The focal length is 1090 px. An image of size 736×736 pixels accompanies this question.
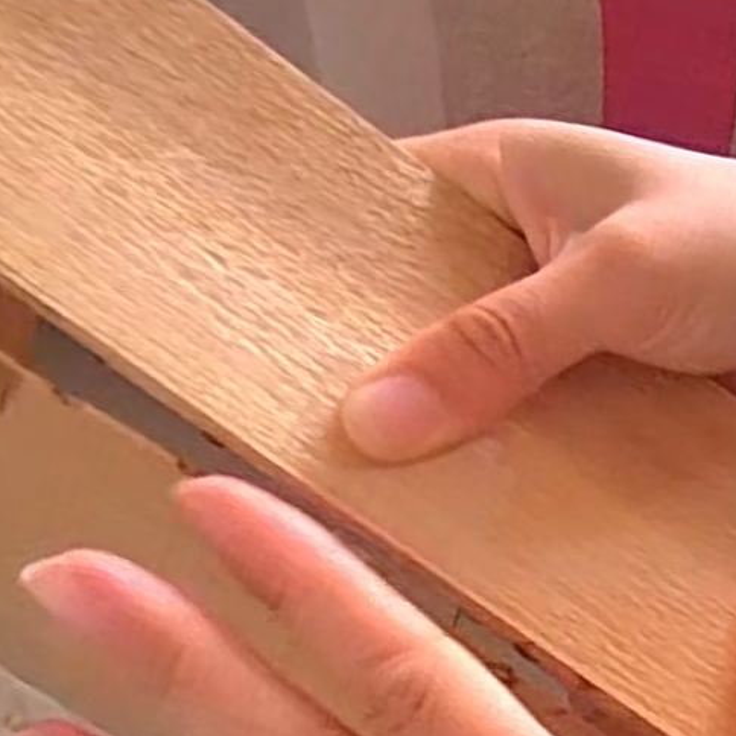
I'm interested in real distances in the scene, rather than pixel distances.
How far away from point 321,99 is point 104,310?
6.3cm

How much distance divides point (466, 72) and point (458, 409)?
32.5cm

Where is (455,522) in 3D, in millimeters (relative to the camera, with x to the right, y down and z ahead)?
(16, 28, 203)

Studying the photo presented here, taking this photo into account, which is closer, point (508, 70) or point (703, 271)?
point (703, 271)

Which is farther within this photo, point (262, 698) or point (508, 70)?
point (508, 70)

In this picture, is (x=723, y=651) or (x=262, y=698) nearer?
(x=262, y=698)

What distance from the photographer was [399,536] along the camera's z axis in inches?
7.81

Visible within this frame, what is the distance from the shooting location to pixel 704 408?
22.6 centimetres

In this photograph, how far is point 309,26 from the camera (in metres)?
0.502

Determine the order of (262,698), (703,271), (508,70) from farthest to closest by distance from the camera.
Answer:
(508,70) > (703,271) > (262,698)

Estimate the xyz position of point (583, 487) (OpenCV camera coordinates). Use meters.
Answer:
(0.042, 0.023, 0.214)

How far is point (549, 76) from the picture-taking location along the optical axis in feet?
1.548

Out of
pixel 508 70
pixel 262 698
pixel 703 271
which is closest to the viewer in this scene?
pixel 262 698

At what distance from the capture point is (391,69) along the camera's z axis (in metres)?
0.502

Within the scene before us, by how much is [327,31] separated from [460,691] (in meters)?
0.387

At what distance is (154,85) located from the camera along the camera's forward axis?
21.6 centimetres

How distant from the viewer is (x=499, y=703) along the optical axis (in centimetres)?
17.3

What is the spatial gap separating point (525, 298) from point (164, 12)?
0.093 meters

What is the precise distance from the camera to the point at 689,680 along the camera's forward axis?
0.204 meters

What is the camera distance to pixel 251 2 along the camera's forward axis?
510 mm

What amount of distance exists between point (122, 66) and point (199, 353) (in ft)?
0.196

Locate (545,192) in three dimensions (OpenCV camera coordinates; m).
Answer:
(0.036, -0.036, 0.221)

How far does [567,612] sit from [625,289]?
6.0cm
